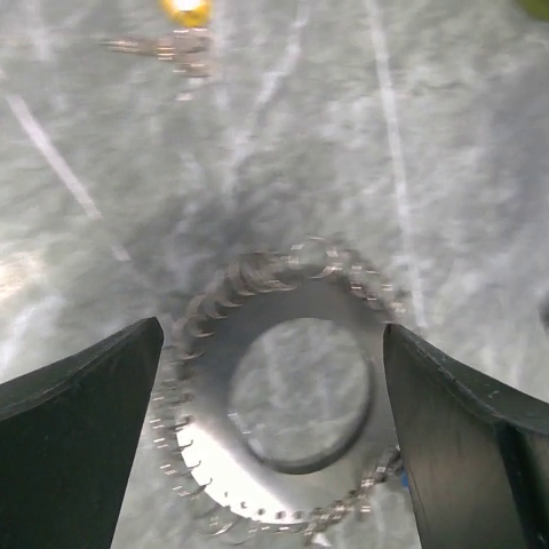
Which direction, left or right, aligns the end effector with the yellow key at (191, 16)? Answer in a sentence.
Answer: From the hand's current position, the yellow key at (191, 16) is to the left.
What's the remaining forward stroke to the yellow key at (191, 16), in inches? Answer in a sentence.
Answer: The approach depth from the fingertips to the yellow key at (191, 16) is about 6.4 in.
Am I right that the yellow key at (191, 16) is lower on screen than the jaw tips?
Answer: No.
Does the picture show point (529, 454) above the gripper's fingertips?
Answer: No.
